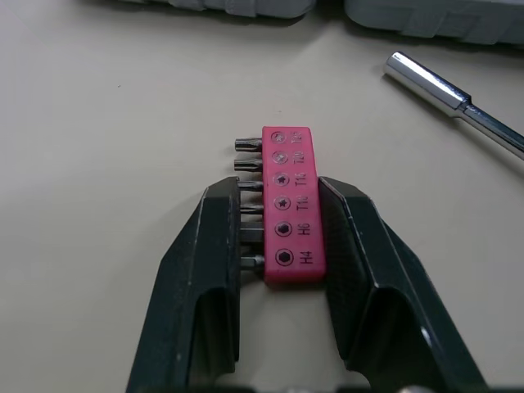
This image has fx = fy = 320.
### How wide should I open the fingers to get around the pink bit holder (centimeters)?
approx. 1.5 cm

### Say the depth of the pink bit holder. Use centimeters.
approx. 9.0 cm

